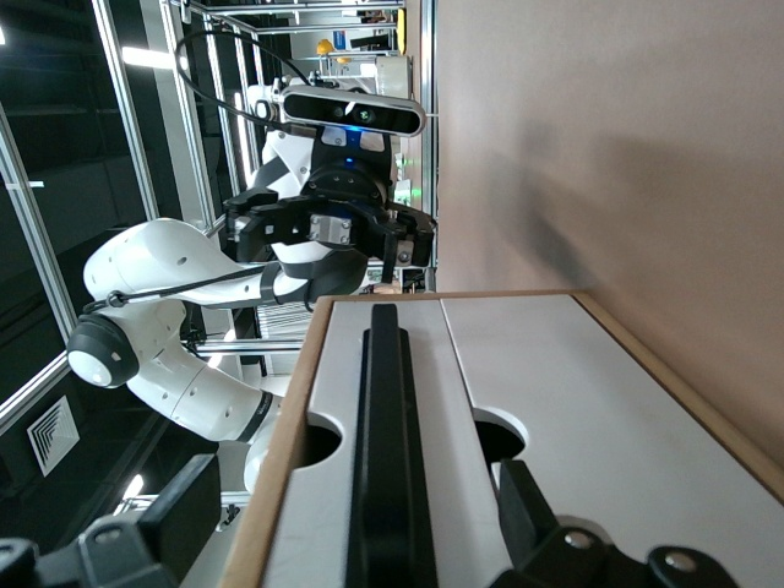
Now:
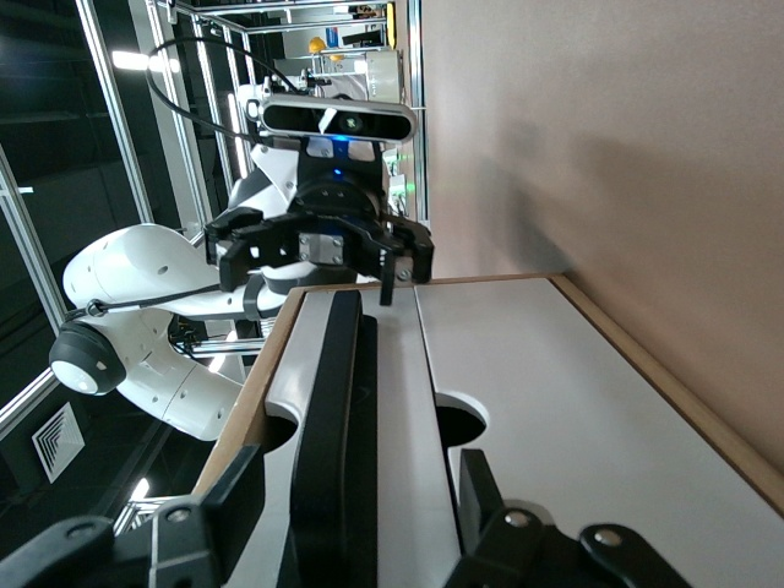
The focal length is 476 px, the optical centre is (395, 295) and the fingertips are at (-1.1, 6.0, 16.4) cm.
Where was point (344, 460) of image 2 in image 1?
[409, 473]
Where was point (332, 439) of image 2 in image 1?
[395, 452]
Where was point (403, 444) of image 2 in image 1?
[448, 458]
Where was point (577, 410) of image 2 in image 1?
[612, 431]
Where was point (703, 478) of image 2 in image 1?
[742, 501]
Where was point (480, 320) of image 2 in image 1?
[509, 336]
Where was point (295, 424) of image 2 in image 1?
[339, 435]
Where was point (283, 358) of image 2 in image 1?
[319, 367]
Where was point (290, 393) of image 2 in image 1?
[332, 404]
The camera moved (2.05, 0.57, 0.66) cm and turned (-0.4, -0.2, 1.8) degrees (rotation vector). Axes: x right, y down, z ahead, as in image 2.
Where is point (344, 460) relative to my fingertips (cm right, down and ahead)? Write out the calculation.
Same point in image 1: (409, 473)
Lens distortion: small
With the camera's turn undone = (409, 473) rotated by (0.4, 0.2, -1.8) degrees = (416, 469)
Disparity in x = 416 - 344 = 72 px
Pixels from centre = 416 - 395 = 21 px
Depth = (focal length * move right - pixels from centre * move ahead) / disparity = (476 * 2.05 - 21 * 0.66) / 72 = (975.8 - 13.86) / 72 = 961.94 / 72 = 13.4 cm
Right of the camera = (x - centre x) * depth / focal length = (344 - 395) * 13.4 / 476 = -1.4 cm
Down from the camera = (y - centre y) * depth / focal length = (460 - 295) * 13.4 / 476 = 4.6 cm
Offset = (right, down, depth) - fingertips = (-1.4, 4.6, 13.4) - (-1.1, 6.0, 16.4) = (-0.3, -1.4, -3.0) cm
Is that point where the fingertips would close? maybe
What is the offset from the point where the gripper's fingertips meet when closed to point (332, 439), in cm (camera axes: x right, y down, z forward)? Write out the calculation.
Same point in image 1: (395, 452)
Lens distortion: small
With the camera's turn undone = (395, 452) rotated by (0.4, 0.2, -1.8) degrees = (402, 448)
Disparity in x = 402 - 332 = 70 px
Pixels from centre = 402 - 395 = 7 px
Depth = (focal length * move right - pixels from centre * move ahead) / disparity = (476 * 2.05 - 7 * 0.66) / 70 = (975.8 - 4.62) / 70 = 971.18 / 70 = 13.9 cm
Right of the camera = (x - centre x) * depth / focal length = (332 - 395) * 13.9 / 476 = -1.8 cm
Down from the camera = (y - centre y) * depth / focal length = (439 - 295) * 13.9 / 476 = 4.2 cm
Offset = (right, down, depth) - fingertips = (-1.8, 4.2, 13.9) - (-1.1, 6.0, 16.4) = (-0.7, -1.8, -2.5) cm
Is that point where the fingertips would close? no
